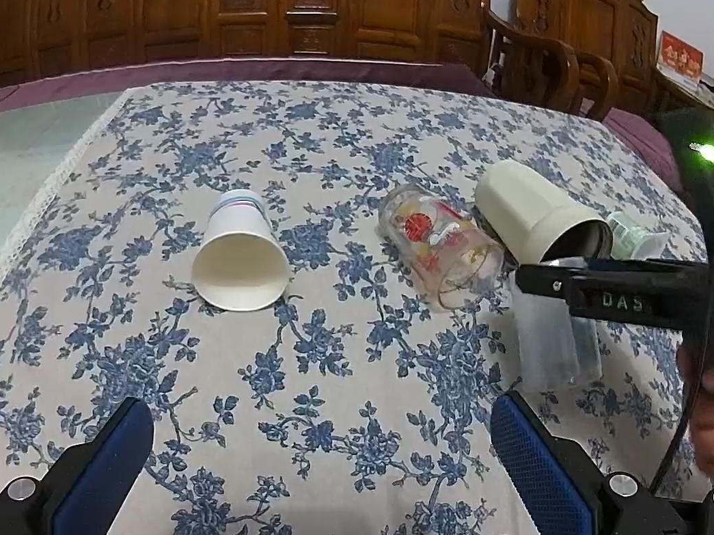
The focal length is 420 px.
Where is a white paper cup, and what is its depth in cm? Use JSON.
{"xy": [242, 267], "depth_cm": 29.6}
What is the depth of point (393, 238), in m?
0.351
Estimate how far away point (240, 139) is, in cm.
51.7
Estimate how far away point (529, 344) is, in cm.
24.7
